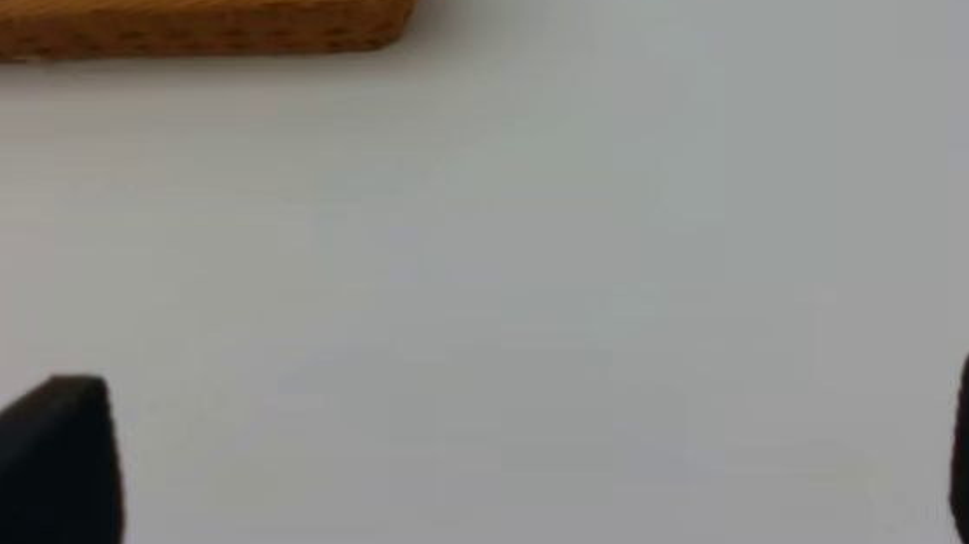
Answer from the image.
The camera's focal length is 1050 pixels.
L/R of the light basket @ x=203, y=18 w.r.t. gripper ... left
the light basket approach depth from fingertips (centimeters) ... 38.2
